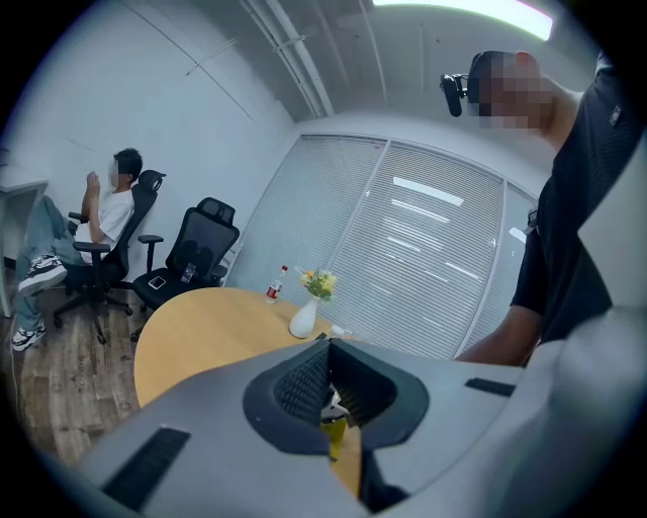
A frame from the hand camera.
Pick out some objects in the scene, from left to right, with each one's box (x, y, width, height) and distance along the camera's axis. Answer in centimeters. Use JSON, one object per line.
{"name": "black office chair", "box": [132, 198, 108, 114], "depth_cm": 110.4}
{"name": "clear plastic bottle", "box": [265, 265, 23, 39], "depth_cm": 82.7}
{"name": "white vase", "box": [289, 295, 30, 43], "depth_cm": 62.6}
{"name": "yellow flower", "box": [321, 275, 16, 18], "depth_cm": 67.2}

